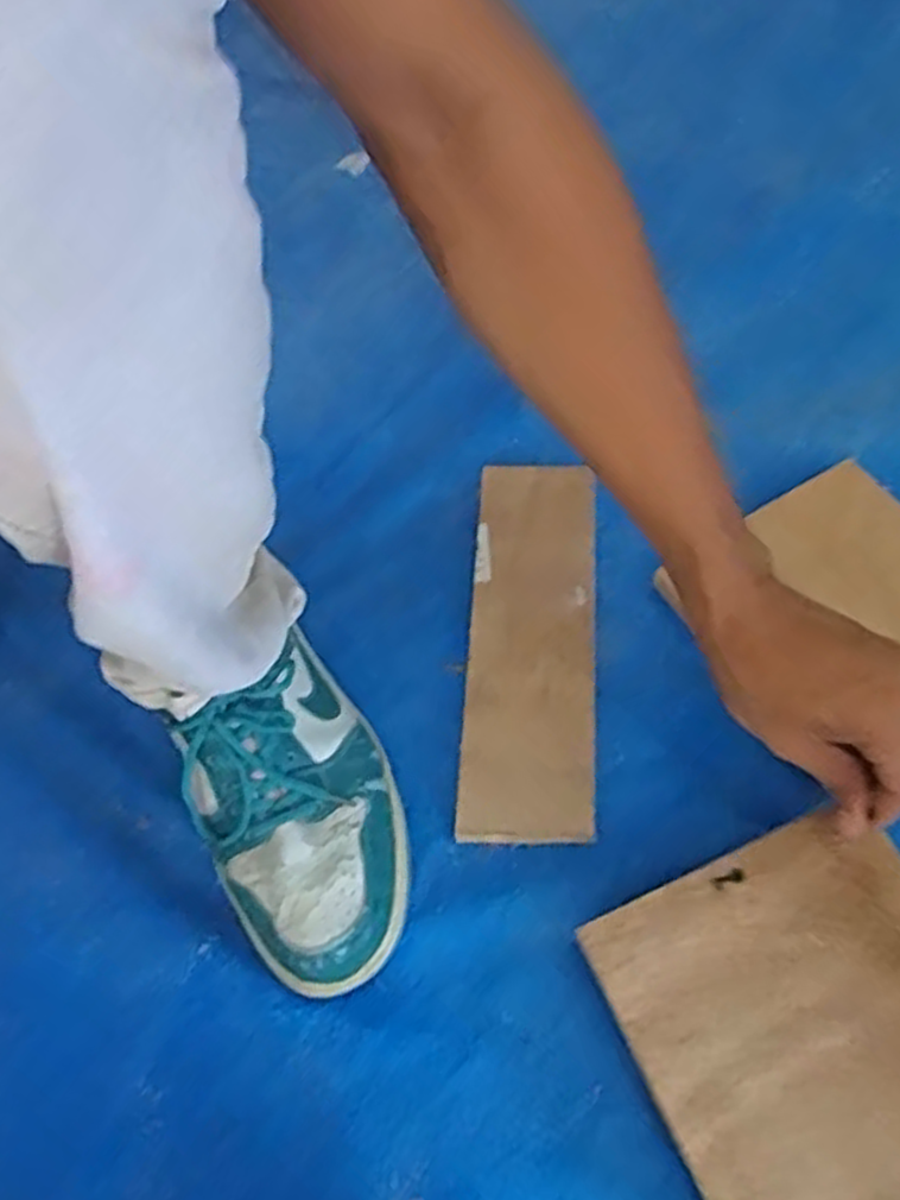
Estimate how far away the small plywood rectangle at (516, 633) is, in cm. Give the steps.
Endpoints: (534, 465), (522, 843)
True size ~ 23.4 cm
Apparent size = sqrt((534 - 522)**2 + (843 - 465)**2) = 378 px
Focal length ~ 900 px
Distance = focal length * true size / apparent size = 900 * 23.4 / 378 = 55.7 cm
